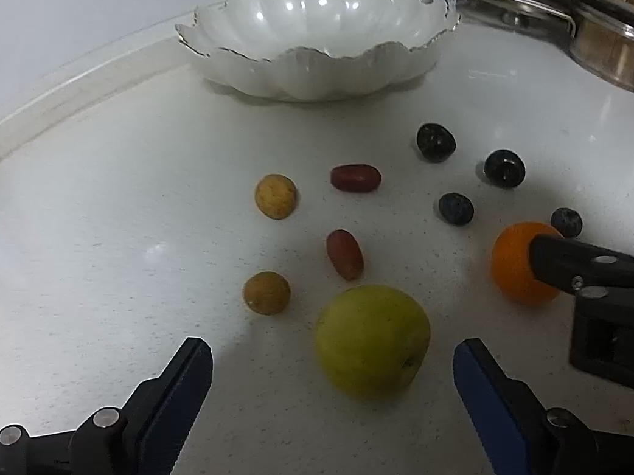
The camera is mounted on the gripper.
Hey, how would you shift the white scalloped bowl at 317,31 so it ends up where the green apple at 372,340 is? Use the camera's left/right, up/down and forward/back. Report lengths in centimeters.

3.3 centimeters right; 30.2 centimeters down; 28.4 centimeters back

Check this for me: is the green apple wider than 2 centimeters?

Yes

